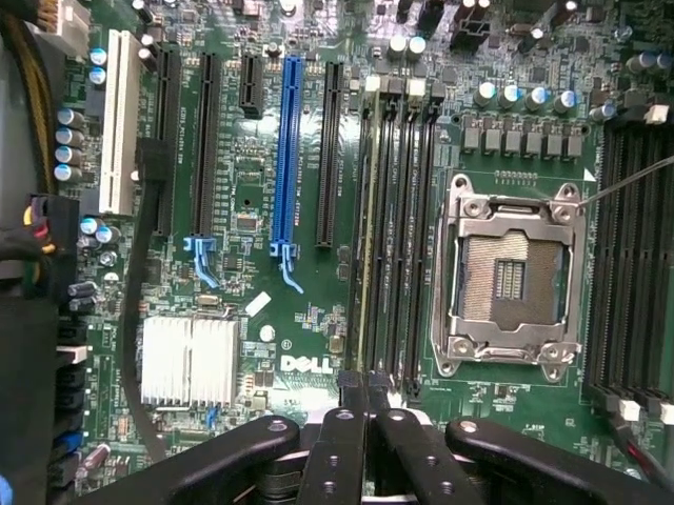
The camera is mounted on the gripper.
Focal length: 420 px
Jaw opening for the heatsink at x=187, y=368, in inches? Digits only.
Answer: 1.8
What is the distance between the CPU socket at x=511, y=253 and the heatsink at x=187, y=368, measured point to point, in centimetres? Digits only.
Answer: 17.1
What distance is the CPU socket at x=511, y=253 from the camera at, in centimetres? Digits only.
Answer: 20.9
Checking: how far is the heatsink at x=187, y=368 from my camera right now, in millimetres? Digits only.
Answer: 202
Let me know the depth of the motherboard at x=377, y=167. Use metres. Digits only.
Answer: 0.208
